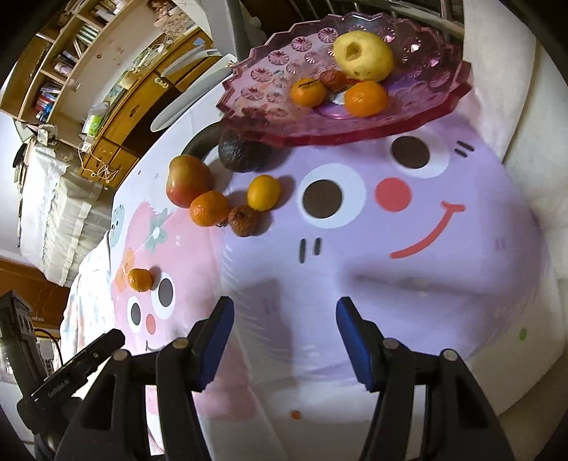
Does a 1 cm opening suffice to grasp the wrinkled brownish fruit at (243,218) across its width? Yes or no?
No.
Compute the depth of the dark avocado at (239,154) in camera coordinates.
About 20.0 cm.
